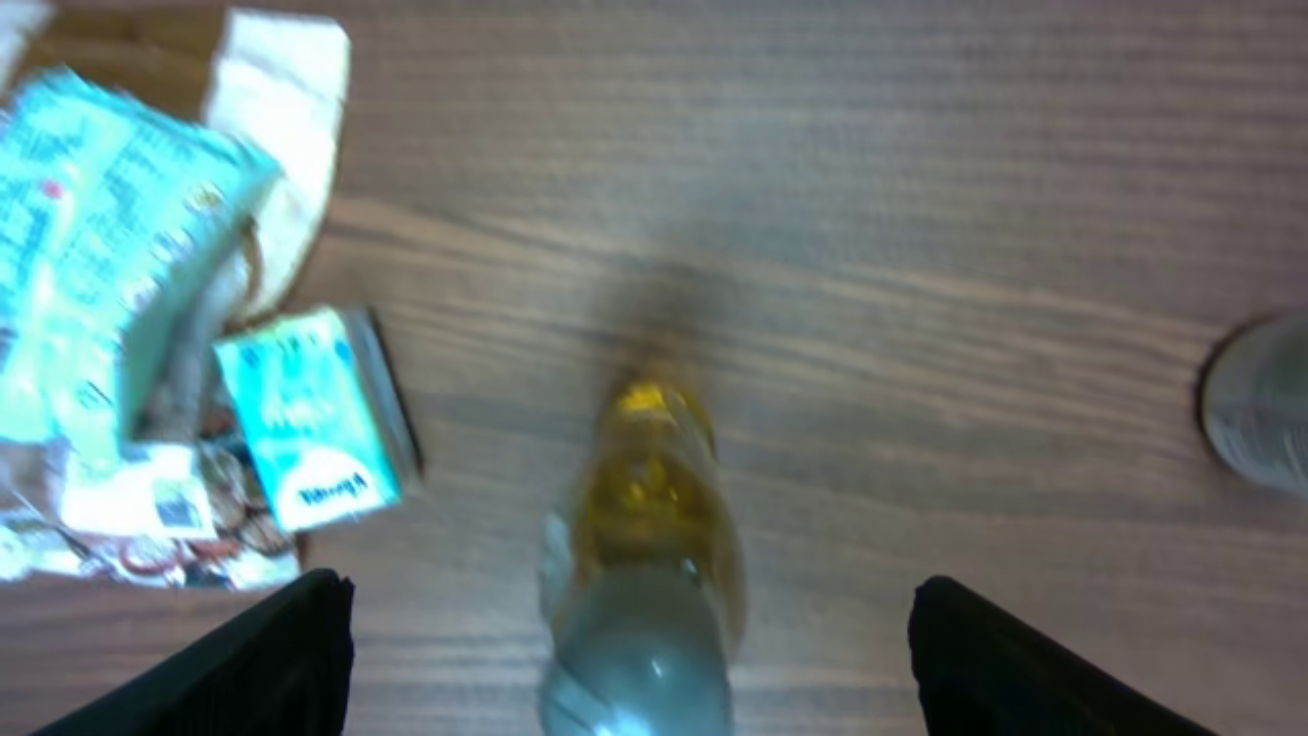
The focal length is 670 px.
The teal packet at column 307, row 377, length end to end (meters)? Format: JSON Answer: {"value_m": 0.075}
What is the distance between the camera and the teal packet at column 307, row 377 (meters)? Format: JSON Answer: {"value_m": 0.239}
